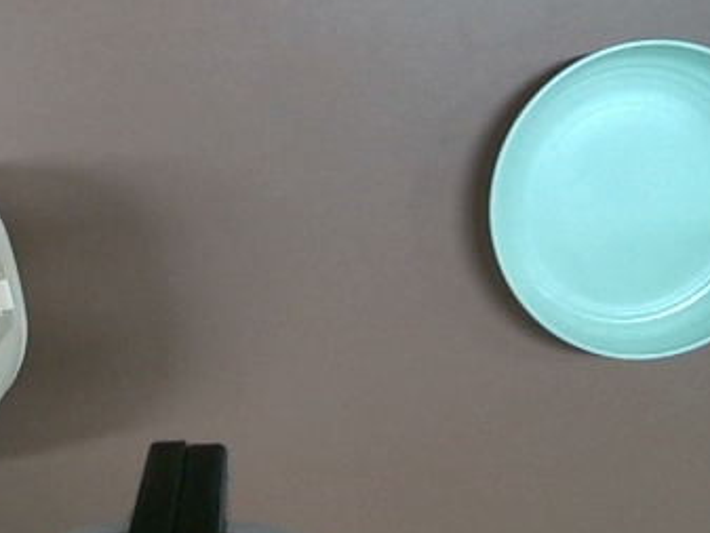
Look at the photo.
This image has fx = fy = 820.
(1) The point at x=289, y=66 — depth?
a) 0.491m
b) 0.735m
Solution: a
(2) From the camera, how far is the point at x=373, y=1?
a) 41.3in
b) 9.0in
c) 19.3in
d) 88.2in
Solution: c
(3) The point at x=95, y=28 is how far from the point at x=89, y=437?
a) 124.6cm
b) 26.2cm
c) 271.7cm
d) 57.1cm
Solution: b
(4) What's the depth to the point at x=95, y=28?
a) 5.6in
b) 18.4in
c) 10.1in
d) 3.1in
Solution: b
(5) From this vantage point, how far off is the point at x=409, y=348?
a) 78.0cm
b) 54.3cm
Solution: b
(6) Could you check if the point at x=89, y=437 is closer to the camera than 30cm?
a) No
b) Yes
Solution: a
